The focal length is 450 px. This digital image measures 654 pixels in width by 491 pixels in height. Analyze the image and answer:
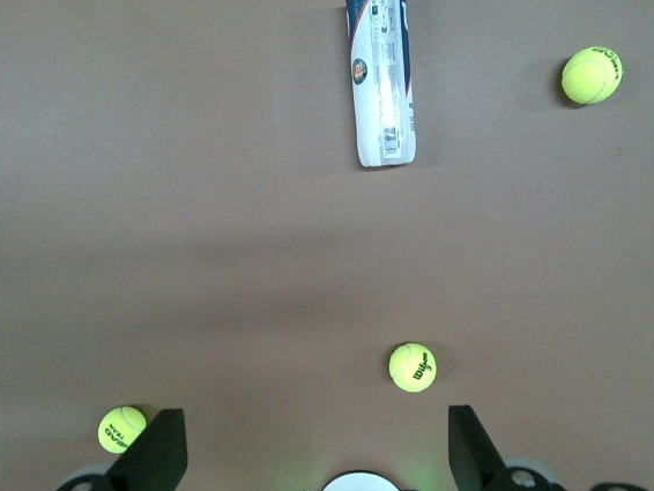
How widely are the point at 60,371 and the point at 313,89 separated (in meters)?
0.605

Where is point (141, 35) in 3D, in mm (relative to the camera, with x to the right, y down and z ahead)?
(-251, -286, 618)

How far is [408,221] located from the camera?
0.637 metres

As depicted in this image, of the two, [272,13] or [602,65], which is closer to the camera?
[602,65]

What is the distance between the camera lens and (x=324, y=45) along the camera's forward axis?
599mm

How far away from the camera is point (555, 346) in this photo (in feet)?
2.146

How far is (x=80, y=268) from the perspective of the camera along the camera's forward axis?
0.700 meters

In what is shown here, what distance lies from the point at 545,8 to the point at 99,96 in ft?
2.012

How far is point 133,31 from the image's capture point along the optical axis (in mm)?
618

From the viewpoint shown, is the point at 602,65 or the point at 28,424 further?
the point at 28,424

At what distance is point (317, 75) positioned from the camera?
1.994ft

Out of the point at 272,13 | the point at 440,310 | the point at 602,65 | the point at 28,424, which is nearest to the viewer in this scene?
the point at 602,65

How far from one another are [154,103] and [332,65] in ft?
0.834

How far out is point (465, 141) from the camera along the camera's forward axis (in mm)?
606

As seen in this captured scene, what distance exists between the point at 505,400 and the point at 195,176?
0.579m

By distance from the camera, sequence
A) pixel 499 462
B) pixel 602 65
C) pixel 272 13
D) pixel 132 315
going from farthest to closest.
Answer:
1. pixel 132 315
2. pixel 272 13
3. pixel 602 65
4. pixel 499 462

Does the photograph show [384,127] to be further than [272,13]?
No

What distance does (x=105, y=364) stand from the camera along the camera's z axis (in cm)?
73.1

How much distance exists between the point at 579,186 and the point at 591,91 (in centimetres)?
13.2

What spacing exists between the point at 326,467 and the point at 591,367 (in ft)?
1.471

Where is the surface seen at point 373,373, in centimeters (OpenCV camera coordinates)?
(7.4, 20.0, 69.2)

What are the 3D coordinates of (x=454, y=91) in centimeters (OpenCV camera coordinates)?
(17.2, -20.7, 59.5)

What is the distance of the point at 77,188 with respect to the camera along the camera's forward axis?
2.207 feet
